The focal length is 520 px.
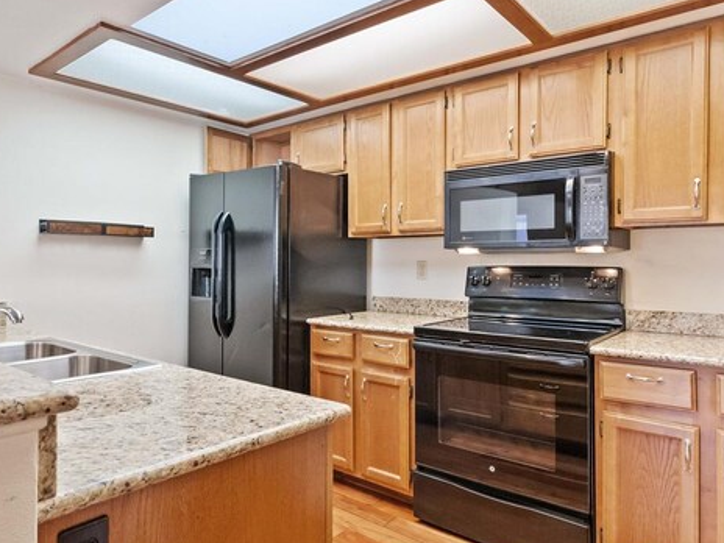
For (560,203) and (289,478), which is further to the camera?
(560,203)

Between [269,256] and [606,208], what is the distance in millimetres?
1655

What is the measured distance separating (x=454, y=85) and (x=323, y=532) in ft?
7.58

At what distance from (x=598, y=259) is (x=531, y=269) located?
309 mm

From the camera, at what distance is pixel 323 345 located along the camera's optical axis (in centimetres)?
286

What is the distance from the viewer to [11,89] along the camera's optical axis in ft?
8.27

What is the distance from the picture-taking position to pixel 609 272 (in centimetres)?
252

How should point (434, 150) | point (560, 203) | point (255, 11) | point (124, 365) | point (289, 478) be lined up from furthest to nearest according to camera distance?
point (434, 150)
point (560, 203)
point (255, 11)
point (124, 365)
point (289, 478)

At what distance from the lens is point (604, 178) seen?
228 centimetres

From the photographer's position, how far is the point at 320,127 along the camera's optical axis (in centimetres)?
329

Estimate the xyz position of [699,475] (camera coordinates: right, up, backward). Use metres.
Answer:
(1.17, -0.71, -1.89)

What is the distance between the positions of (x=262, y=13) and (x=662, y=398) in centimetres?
204

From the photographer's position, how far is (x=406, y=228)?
9.55 ft

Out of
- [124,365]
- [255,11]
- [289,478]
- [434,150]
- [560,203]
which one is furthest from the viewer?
[434,150]

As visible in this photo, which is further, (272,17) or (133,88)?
(133,88)

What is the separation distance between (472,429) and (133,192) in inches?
92.6

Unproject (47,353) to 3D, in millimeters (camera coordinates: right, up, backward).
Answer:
(-1243, -324, -1960)

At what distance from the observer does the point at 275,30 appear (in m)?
2.08

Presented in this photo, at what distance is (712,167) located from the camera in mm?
2123

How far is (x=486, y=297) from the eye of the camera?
2846 mm

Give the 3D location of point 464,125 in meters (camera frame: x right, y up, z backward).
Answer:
(0.52, 0.75, -2.70)

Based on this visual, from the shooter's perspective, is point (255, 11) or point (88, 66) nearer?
point (255, 11)

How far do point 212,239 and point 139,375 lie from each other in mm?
1801
